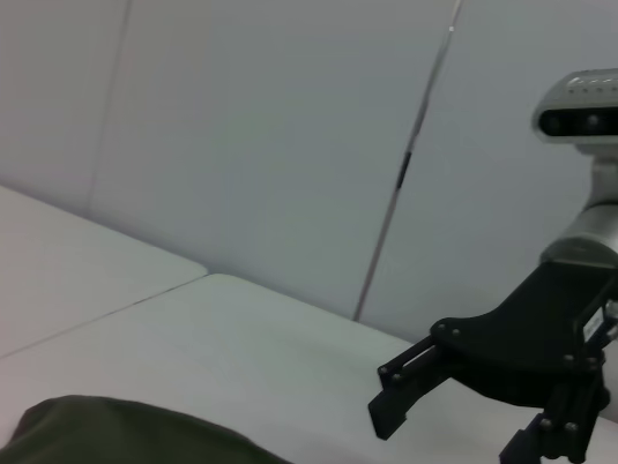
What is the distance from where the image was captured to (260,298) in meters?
0.75

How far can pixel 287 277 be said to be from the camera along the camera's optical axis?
0.79 m

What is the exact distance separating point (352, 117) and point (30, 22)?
16.15 inches

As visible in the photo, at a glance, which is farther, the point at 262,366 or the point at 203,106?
the point at 203,106

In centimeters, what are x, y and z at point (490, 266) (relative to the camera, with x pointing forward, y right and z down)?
(72.4, 18.3, 3.5)

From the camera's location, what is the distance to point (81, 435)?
1.297ft

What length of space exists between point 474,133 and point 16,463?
1.693 ft

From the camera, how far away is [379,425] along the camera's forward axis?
1.127 ft

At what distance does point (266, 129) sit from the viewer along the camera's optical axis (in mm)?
776

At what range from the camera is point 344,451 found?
49.2 centimetres

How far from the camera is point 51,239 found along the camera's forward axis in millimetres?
747

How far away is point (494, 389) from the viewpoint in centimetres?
33.2

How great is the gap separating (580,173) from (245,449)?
43.3cm

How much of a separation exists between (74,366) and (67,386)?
0.03 metres

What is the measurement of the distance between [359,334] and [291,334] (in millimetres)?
87

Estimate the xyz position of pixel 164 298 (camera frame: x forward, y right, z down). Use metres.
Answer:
(0.675, -0.140, 0.064)

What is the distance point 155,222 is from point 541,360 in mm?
592

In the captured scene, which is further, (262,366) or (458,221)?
(458,221)

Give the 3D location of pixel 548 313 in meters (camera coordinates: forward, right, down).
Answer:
(0.347, 0.115, 0.039)

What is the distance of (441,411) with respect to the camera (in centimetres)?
60.0
